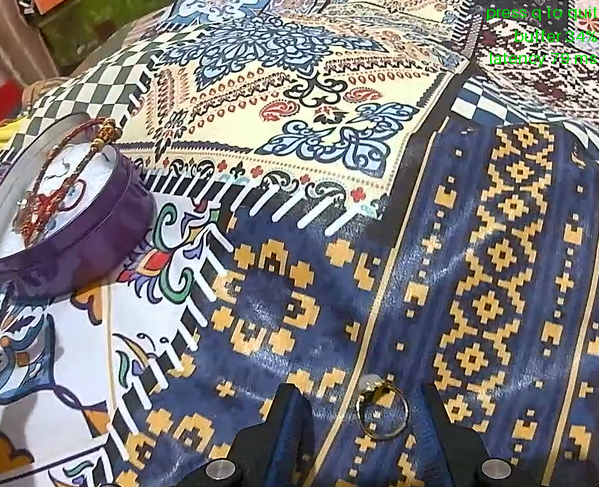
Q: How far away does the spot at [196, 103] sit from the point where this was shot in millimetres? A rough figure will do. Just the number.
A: 182
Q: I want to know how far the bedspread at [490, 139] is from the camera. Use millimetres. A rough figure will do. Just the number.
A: 130
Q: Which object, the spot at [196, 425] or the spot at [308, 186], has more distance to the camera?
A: spot at [308, 186]
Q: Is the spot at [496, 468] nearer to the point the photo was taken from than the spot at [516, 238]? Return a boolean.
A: True
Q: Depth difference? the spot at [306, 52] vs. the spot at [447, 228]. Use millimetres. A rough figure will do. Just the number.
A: 68
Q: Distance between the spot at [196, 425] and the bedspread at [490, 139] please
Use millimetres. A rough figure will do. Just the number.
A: 146
